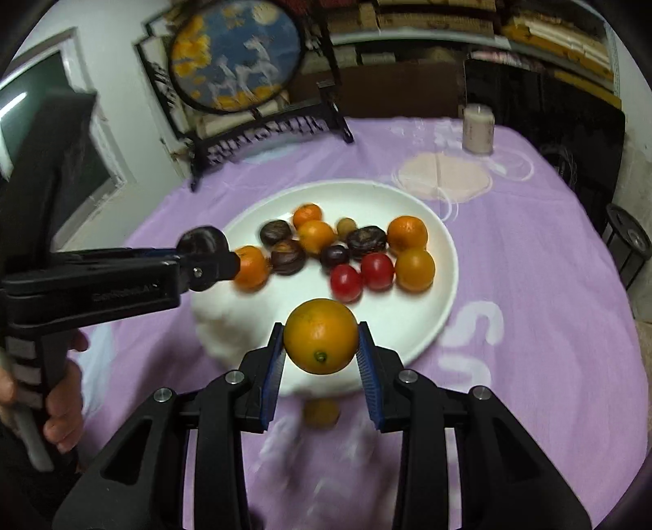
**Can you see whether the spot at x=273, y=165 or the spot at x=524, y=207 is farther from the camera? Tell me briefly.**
The spot at x=273, y=165 is further away.

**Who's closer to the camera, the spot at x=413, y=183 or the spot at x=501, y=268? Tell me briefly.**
Going with the spot at x=501, y=268.

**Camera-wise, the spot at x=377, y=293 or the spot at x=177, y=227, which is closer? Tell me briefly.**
the spot at x=377, y=293

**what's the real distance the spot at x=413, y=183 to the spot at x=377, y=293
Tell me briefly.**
I'd say 207 millimeters.

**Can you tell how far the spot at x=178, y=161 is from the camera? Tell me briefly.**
I'd say 1270 millimeters.

